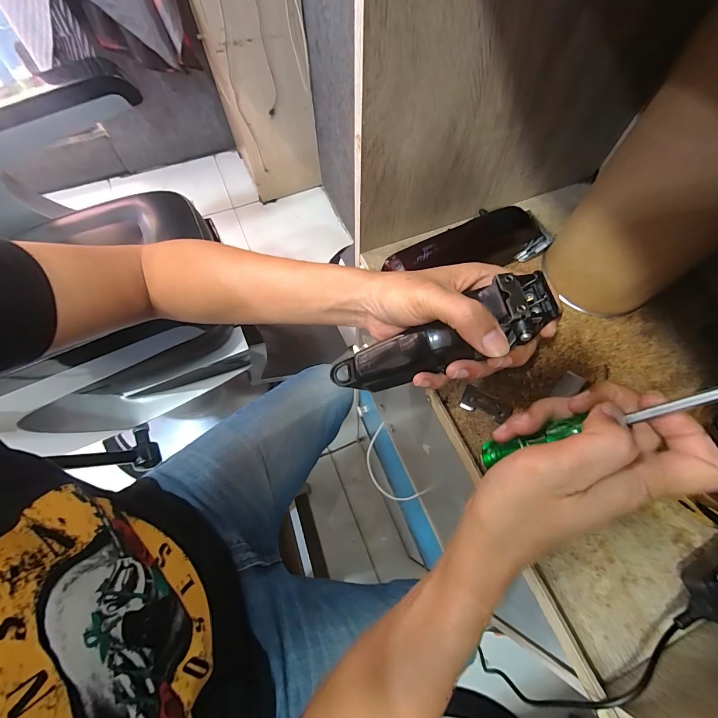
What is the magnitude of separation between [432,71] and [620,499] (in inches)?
10.76

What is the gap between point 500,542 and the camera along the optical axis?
19.3 centimetres

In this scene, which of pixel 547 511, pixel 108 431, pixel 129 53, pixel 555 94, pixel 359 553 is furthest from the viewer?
pixel 129 53

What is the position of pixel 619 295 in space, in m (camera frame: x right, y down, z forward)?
(0.223, -0.055, 0.301)

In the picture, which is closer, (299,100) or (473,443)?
(473,443)

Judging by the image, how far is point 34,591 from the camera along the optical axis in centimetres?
22.1

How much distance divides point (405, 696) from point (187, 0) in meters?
1.853

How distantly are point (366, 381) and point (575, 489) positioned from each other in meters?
0.164

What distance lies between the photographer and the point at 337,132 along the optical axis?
4.283ft

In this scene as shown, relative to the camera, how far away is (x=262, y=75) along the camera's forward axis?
1.185 metres

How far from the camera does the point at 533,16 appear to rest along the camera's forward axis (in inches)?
8.81

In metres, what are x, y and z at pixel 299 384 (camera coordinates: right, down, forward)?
(-0.117, 0.051, 0.694)

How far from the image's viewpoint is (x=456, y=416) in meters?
0.294

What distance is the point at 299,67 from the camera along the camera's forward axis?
1.168m

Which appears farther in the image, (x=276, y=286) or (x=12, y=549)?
(x=276, y=286)

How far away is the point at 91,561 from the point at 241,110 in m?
1.460

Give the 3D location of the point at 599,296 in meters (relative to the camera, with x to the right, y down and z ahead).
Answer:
(0.212, -0.055, 0.309)

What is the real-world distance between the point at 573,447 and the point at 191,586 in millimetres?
398

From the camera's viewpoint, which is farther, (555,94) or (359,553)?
(359,553)

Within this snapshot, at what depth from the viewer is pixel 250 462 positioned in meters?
0.559

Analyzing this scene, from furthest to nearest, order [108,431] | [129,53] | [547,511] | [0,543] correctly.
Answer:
[129,53] → [108,431] → [0,543] → [547,511]

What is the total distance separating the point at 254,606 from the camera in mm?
438

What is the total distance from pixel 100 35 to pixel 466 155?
5.010 feet
